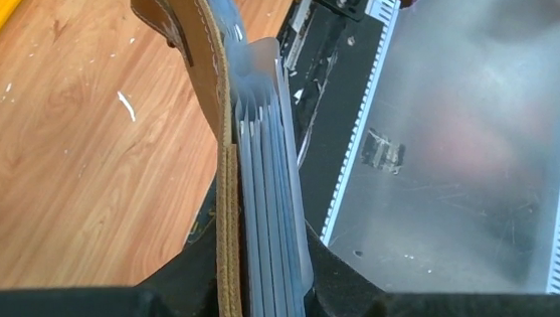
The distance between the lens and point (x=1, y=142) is 38 cm.
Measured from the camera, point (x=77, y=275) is 39 cm away.
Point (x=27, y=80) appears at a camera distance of 40 cm.
